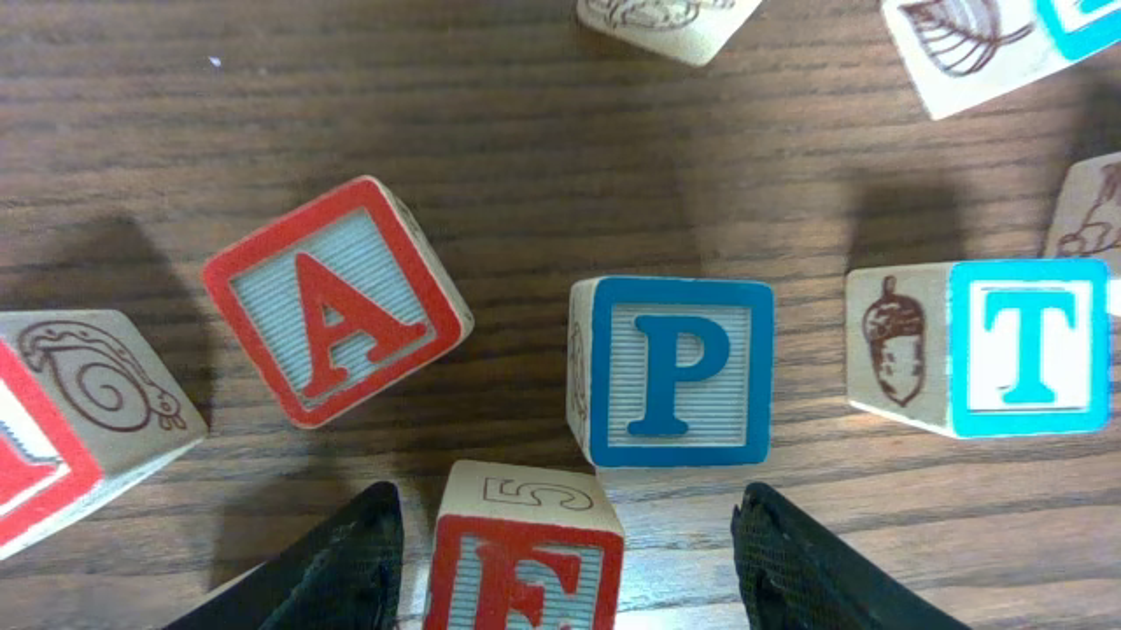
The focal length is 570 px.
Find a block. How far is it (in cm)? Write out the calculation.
Pixel: (340, 303)
Edges: (288, 214), (388, 385)
Apparent size = sqrt((388 - 288)^2 + (385 - 214)^2) = 198 px
Actual size: about 2.9 cm
Depth = focal length * actual size / apparent size = 570 * 2.9 / 198 = 8.3 cm
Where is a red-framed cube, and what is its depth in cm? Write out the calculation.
Pixel: (528, 560)
Edges: (437, 544), (620, 562)
Apparent size = sqrt((620 - 437)^2 + (562 - 544)^2) = 184 px
Actual size: about 2.8 cm
Depth = focal length * actual size / apparent size = 570 * 2.8 / 184 = 8.7 cm
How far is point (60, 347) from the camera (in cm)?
8.7
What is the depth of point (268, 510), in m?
0.11
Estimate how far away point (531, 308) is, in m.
0.12
